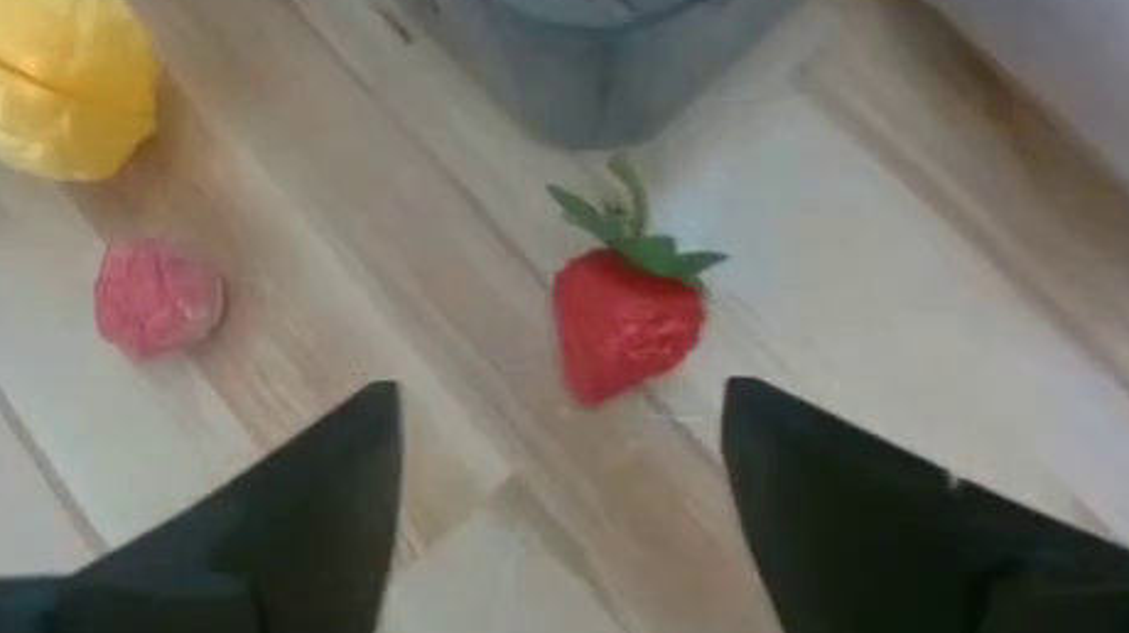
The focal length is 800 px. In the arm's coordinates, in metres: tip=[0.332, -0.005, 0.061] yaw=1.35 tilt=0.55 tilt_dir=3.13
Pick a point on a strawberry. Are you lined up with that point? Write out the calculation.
Strawberry: at (631, 307)
Going straight down, the gripper lands at: (578, 410)
Offset right in the picture ≈ 0.012 m
Offset up in the picture ≈ 0.021 m
Picture right, in the arm's axes = (cos(yaw), sin(yaw)) = (cos(1.35), sin(1.35)) = (0.219, 0.976)
Picture up, in the arm's axes = (-sin(yaw), cos(yaw)) = (-0.976, 0.219)
Move = offset right × picture right + offset up × picture up = 0.012 × (0.219, 0.976) + 0.021 × (-0.976, 0.219) = (-0.018, 0.016) m
New position = tip + move = (0.332, -0.005) + (-0.018, 0.016) = (0.314, 0.011) m
Length of the move = √((-0.018)² + 0.016²) = 0.024 m
Lined up (within 0.02 m)? 0.024 ≥ 0.02, so no
